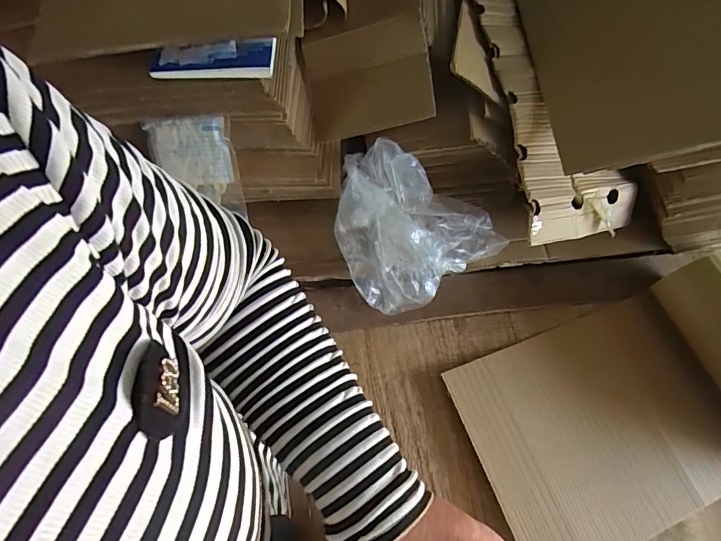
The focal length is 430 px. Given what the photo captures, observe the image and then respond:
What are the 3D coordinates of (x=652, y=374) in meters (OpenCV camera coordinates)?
(0.534, 0.188, 0.732)

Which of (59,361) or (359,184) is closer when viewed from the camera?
(59,361)

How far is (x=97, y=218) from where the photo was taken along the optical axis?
0.203 meters

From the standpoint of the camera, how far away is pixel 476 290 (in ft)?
2.565

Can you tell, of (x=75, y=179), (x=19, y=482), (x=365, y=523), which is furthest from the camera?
(x=365, y=523)

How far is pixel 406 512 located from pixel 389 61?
0.615 metres

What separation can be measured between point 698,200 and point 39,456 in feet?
2.984

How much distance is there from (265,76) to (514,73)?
1.282 feet

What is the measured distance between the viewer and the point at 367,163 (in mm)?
700

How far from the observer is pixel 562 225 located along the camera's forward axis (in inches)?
26.03

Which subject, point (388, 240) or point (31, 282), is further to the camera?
point (388, 240)

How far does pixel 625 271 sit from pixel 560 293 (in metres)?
0.161

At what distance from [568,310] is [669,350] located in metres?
0.209

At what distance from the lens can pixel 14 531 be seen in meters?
0.148

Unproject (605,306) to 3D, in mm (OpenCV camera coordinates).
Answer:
(467, 68, 771)

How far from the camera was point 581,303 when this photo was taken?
2.518ft

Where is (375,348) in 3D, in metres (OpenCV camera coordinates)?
(0.029, 0.135, 0.738)

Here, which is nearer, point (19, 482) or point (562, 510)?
point (19, 482)

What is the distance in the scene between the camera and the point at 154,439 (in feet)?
0.618

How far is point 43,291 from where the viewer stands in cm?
17.3

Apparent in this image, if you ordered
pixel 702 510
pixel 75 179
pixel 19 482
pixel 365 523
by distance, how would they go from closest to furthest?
pixel 19 482 → pixel 75 179 → pixel 365 523 → pixel 702 510

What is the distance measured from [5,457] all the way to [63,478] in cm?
1.9

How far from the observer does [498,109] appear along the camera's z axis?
66.6 centimetres
